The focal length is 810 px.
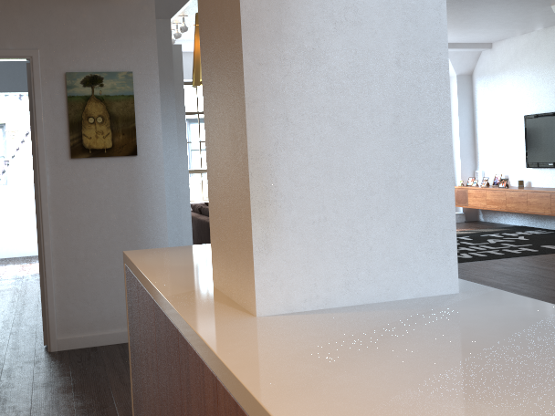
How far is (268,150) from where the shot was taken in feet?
7.03

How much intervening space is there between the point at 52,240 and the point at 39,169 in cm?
50

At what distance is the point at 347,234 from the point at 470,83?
40.0 ft

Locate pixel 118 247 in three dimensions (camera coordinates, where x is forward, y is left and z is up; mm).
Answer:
(5929, 1132, -281)

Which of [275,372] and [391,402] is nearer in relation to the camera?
[391,402]

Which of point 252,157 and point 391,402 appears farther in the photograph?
point 252,157

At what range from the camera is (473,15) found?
33.5ft

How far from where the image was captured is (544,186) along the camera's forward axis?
11.9 metres

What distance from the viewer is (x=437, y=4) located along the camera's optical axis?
225cm

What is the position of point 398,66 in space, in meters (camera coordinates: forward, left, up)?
(2.23, -0.34, 0.40)

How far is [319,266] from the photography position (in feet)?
7.21

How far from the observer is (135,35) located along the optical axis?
19.3 feet

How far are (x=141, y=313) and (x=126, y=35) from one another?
310 centimetres

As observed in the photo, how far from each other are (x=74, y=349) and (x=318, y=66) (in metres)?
4.21

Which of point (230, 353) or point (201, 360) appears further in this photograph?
point (201, 360)

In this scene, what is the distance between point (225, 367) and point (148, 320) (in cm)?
147

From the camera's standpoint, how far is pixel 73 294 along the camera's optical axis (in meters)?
5.87

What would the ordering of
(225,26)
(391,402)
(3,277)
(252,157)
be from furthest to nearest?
(3,277) → (225,26) → (252,157) → (391,402)

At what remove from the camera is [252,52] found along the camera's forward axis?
2.12 meters

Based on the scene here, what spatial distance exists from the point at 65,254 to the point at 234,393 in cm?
445

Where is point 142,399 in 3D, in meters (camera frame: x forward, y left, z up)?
(3.50, 0.56, -0.80)

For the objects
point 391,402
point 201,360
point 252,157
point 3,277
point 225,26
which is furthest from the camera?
point 3,277

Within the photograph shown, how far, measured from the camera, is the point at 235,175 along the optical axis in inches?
89.9
